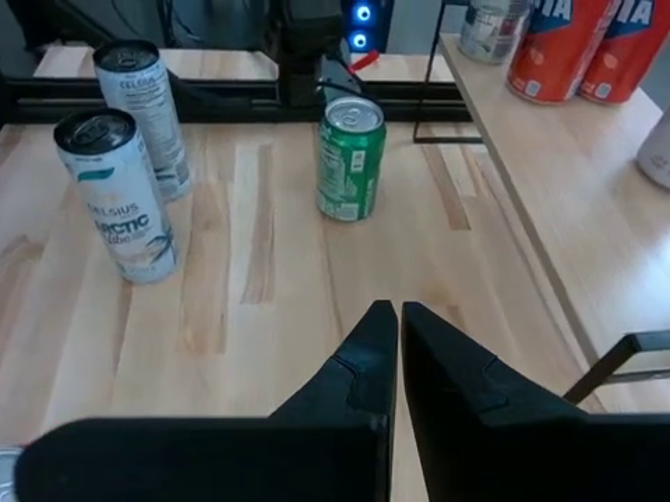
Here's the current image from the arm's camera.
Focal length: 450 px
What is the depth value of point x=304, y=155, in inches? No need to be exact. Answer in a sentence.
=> Measured from the camera, point x=304, y=155 is 22in away.
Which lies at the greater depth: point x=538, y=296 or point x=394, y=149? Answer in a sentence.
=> Seen from the camera, of point x=538, y=296 and point x=394, y=149 the further one is point x=394, y=149.
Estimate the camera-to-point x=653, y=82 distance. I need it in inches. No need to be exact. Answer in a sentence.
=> Point x=653, y=82 is at a depth of 96in.
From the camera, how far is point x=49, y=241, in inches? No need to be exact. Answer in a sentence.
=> Seen from the camera, point x=49, y=241 lies at a depth of 18in.
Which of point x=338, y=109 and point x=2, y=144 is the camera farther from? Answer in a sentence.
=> Between point x=2, y=144 and point x=338, y=109, the one that lies farther from the camera is point x=2, y=144.
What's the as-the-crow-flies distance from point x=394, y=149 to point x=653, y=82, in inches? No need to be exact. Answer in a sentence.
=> A string stretched from point x=394, y=149 to point x=653, y=82 would measure 106in.
